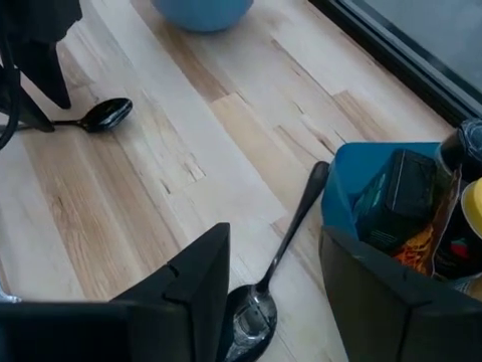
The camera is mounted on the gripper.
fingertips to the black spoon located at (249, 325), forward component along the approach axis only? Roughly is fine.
3 inches

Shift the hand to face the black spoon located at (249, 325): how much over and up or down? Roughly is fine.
Left by 0 inches and down by 4 inches

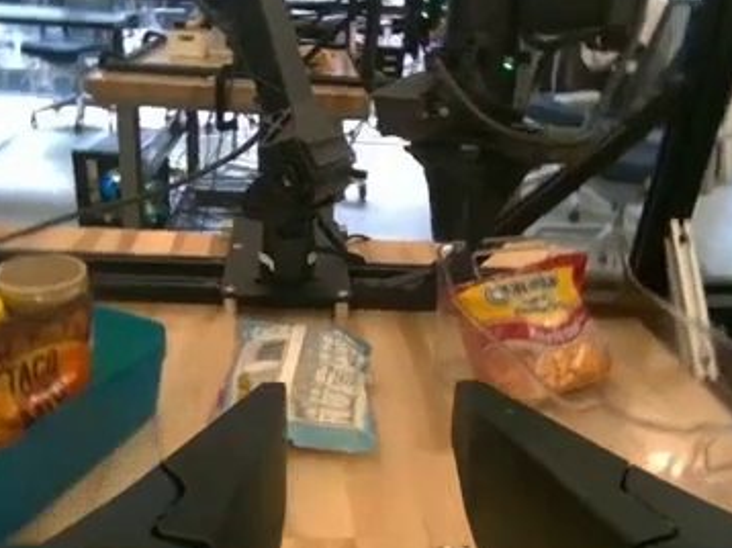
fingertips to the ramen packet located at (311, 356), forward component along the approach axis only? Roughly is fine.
14 inches

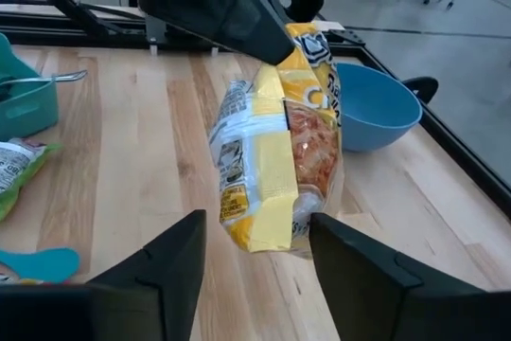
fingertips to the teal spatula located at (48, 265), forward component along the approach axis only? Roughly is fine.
4 inches

